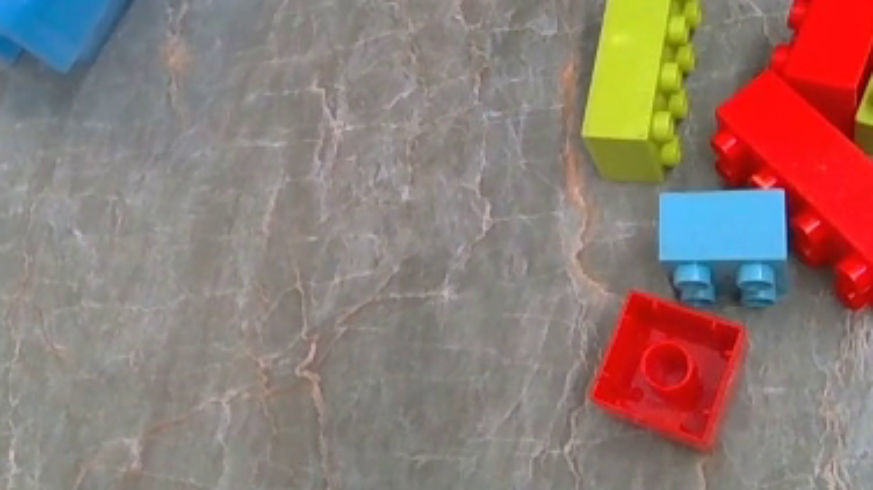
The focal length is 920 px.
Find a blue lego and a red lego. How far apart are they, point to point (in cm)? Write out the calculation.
Blue lego: at (720, 240), depth ≈ 23.4 cm
Red lego: at (855, 221), depth ≈ 22.4 cm
Gap in the image plane ≈ 3.1 cm
Depth gap = 23.4 − 22.4 = 1.0 cm
Distance = √(gap in the image plane² + depth gap²) = √(3.1² + 1.0²) = 3.3 cm
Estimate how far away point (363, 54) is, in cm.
34.0
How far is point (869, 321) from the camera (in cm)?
24.3
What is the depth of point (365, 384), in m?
0.287
